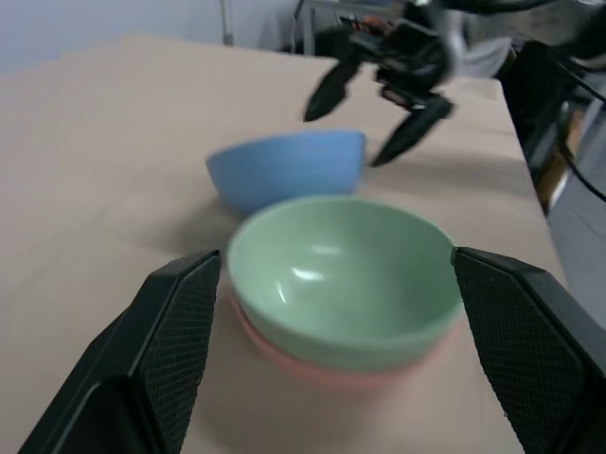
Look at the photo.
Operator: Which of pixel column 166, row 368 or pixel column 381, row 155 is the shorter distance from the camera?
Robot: pixel column 166, row 368
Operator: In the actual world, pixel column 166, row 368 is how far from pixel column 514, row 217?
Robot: 0.374 m
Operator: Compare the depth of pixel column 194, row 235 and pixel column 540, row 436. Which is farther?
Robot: pixel column 194, row 235
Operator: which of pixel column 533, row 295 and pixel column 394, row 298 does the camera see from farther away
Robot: pixel column 394, row 298
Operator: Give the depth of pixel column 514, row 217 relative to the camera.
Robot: 0.358 m
